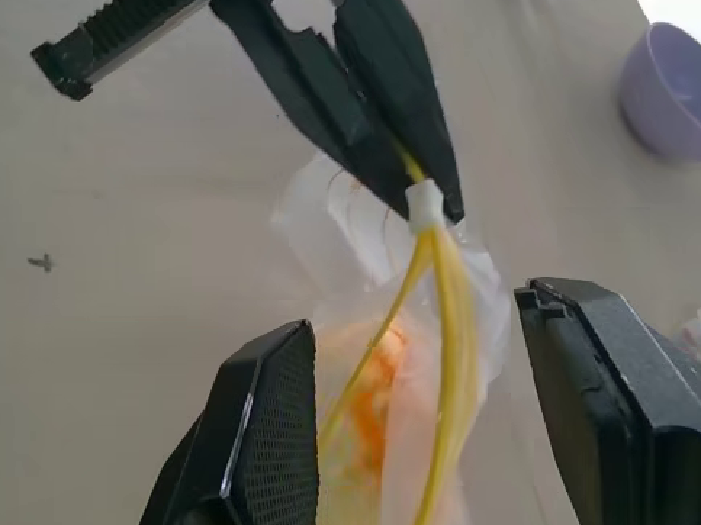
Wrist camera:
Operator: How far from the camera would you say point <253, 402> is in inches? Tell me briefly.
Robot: 2.9 in.
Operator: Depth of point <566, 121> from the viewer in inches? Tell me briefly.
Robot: The depth is 18.1 in.
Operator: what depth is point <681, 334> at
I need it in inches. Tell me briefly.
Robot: It's about 16.6 in away.
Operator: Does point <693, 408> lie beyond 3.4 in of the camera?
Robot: No.
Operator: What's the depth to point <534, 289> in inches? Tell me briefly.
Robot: It's about 3.5 in away.
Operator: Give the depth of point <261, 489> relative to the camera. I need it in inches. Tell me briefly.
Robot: Depth: 2.7 in.
